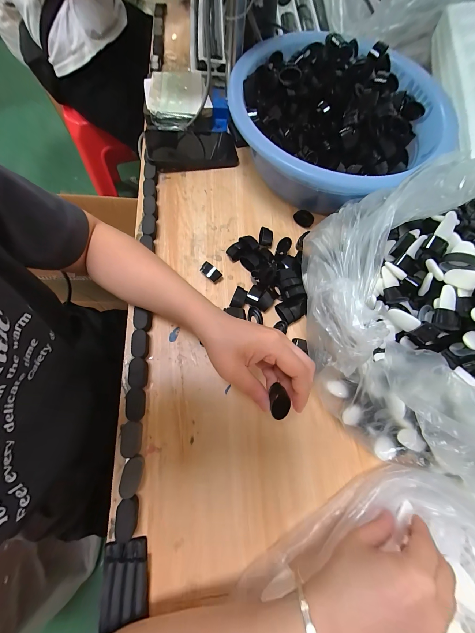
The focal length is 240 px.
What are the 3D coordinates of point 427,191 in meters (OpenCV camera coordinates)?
(0.219, -0.144, 0.275)

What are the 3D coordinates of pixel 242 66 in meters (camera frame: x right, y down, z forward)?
(0.008, -0.462, 0.440)

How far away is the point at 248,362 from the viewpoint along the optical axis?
0.224 meters

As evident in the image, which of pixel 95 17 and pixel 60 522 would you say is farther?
pixel 95 17

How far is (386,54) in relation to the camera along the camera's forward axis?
1.462 feet

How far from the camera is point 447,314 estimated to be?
10.45 inches

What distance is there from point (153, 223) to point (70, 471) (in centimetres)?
37.1

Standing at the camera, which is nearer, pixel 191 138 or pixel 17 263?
pixel 17 263

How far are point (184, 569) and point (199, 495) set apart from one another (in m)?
0.066

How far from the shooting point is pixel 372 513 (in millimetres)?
250

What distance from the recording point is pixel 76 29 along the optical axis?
21.10 inches

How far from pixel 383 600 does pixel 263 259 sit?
36.7cm

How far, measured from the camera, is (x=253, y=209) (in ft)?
1.396

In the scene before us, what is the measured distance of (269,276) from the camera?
34.5 cm

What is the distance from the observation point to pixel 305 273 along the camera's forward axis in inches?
13.44

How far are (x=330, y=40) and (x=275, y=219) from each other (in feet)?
1.231

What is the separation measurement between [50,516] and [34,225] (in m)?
0.365

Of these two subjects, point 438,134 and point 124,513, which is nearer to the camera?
point 124,513

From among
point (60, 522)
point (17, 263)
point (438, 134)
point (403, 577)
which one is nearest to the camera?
point (403, 577)

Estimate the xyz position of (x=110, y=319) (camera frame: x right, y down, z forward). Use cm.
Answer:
(-25.2, 0.7, 47.6)

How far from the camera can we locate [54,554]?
617 millimetres

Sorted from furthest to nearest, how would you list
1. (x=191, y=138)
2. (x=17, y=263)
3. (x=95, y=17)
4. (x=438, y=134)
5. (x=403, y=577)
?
(x=95, y=17), (x=191, y=138), (x=438, y=134), (x=17, y=263), (x=403, y=577)

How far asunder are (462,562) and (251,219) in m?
0.493
